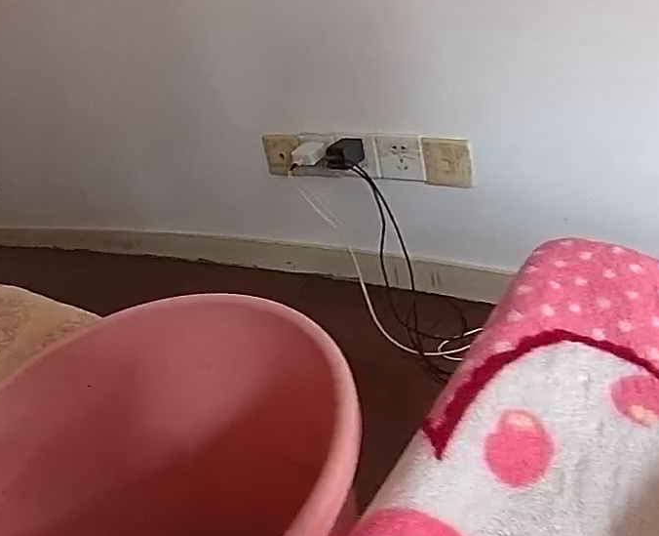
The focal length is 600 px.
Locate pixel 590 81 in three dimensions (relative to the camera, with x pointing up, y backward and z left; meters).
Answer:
(0.292, -0.803, -0.380)

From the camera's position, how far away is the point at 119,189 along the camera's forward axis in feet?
5.078

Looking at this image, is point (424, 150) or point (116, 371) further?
point (424, 150)

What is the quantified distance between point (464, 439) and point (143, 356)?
0.633ft

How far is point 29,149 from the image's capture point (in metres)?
1.667

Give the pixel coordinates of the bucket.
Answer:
(127, 453)

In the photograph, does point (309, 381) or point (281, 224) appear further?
point (281, 224)

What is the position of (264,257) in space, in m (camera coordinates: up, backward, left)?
(0.026, -1.379, 0.147)

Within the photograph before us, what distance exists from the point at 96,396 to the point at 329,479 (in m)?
0.195

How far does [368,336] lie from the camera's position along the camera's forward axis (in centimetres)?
111.2

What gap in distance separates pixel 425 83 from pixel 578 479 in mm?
849

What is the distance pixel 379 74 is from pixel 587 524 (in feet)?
2.978

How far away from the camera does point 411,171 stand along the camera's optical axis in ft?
3.439

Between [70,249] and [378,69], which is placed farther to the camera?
[70,249]

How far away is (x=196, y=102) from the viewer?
1.232m

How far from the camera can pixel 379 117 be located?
1.036 m

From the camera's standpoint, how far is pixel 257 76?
3.677ft

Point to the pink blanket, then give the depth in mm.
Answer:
(478, 490), 201 mm

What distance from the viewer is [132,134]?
1396mm
